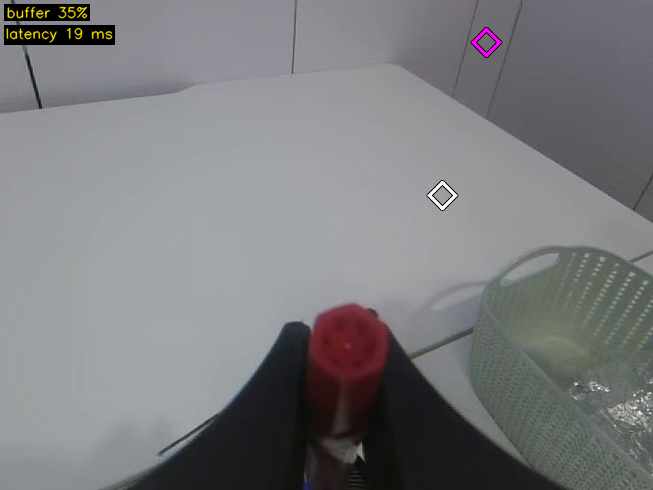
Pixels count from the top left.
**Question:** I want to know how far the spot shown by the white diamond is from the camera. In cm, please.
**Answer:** 62.6

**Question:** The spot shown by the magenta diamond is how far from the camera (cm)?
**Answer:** 100.2

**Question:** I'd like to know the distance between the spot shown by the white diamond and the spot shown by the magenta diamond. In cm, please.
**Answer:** 52.8

